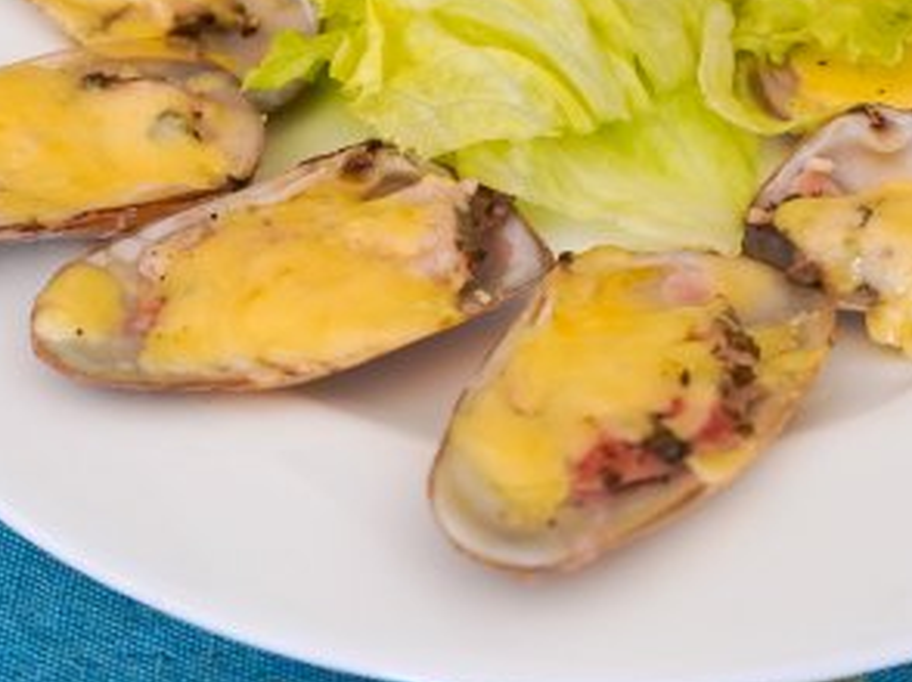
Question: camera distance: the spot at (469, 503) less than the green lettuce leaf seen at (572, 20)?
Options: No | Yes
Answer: Yes

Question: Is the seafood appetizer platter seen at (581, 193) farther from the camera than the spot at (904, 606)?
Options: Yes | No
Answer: Yes

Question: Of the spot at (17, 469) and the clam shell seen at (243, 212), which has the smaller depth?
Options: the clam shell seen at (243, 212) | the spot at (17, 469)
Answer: the spot at (17, 469)

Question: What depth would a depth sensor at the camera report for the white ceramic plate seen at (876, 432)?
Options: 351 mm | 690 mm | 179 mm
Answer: 351 mm

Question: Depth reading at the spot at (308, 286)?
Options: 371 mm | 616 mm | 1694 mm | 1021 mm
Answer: 371 mm

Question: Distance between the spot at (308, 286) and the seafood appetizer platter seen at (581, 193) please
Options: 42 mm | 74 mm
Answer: 74 mm

